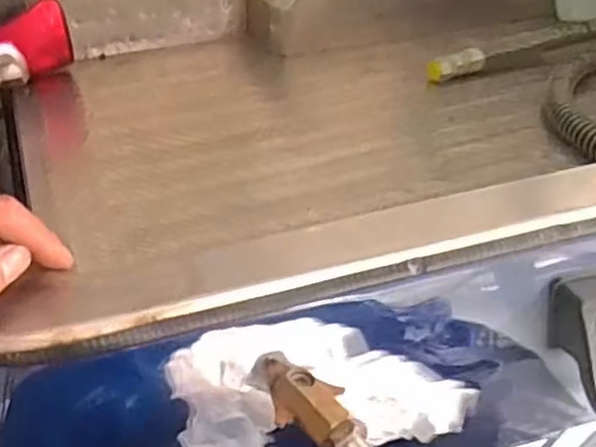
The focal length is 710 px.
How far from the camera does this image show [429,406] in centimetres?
43.1

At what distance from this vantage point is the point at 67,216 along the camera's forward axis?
49.90 inches

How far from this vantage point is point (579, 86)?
5.433ft

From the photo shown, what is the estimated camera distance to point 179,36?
1.902 m

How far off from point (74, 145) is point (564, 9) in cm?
132.7

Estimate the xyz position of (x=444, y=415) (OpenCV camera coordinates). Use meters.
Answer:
(0.086, 0.115, 0.438)

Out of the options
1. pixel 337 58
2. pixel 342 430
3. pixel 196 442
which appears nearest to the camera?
pixel 342 430

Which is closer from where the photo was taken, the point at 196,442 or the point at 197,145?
the point at 196,442

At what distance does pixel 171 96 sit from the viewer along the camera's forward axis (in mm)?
1681

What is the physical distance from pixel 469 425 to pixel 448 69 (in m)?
1.303

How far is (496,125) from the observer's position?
1.536m

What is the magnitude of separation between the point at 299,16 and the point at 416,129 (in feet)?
1.504

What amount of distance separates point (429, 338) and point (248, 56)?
1.528 metres

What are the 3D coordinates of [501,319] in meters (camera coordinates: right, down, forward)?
(0.116, 0.055, 0.427)

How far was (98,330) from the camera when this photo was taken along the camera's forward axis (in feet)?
1.123

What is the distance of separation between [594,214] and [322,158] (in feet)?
3.242

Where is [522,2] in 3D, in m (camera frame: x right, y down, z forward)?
(0.578, -0.575, 1.926)

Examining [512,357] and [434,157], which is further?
[434,157]

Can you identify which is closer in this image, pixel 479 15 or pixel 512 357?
pixel 512 357

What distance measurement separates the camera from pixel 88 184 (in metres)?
1.375

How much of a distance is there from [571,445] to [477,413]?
0.293 ft

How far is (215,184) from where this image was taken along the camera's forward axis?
137.3cm

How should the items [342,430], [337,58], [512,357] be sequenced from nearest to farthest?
[342,430] < [512,357] < [337,58]
